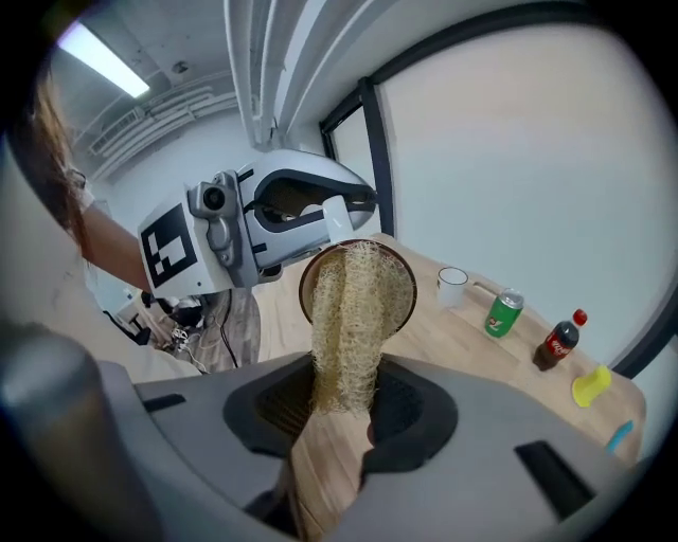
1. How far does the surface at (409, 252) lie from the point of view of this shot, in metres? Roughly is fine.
It's 0.69 m away.
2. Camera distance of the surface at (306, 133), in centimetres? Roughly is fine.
Roughly 146 cm from the viewpoint.
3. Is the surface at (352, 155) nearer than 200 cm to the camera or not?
Yep.
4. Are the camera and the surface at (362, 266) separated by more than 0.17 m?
Nope.
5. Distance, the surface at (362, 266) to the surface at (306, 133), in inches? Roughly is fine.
About 83 in apart.
